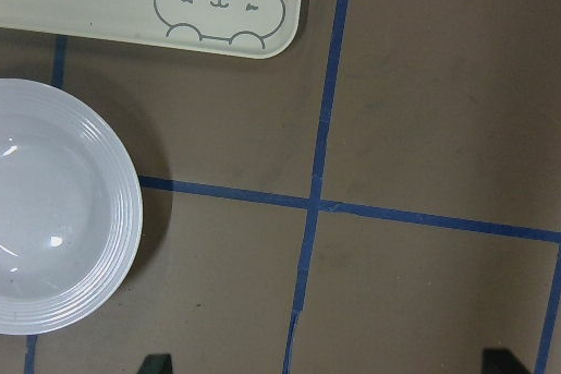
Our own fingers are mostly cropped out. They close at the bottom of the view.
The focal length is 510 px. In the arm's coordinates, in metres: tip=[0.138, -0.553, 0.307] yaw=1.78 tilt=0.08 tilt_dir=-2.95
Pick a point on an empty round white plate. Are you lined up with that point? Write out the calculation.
Empty round white plate: at (28, 204)
Spot straight below the gripper: (300, 231)
Gap right in the picture ≈ -0.247 m
Gap up in the picture ≈ 0.030 m
Picture right, in the arm's axes = (cos(yaw), sin(yaw)) = (cos(1.78), sin(1.78)) = (-0.208, 0.978)
Picture up, in the arm's axes = (-sin(yaw), cos(yaw)) = (-0.978, -0.208)
Move = gap right × picture right + gap up × picture up = -0.247 × (-0.208, 0.978) + 0.030 × (-0.978, -0.208) = (0.022, -0.248) m
Target = tip + move = (0.138, -0.553) + (0.022, -0.248) = (0.160, -0.801) m
Distance to move = √(0.022² + (-0.248)²) = 0.249 m
Lined up (within 0.02 m)? 0.249 ≥ 0.02, so no
